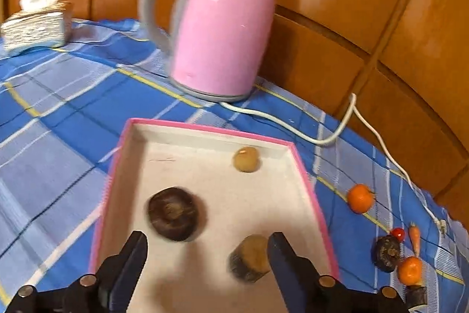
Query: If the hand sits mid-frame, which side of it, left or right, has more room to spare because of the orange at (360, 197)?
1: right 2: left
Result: 2
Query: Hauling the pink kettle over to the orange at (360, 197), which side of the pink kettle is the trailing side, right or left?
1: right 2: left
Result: 2
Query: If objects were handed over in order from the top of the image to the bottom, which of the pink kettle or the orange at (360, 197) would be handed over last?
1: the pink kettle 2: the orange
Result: 2
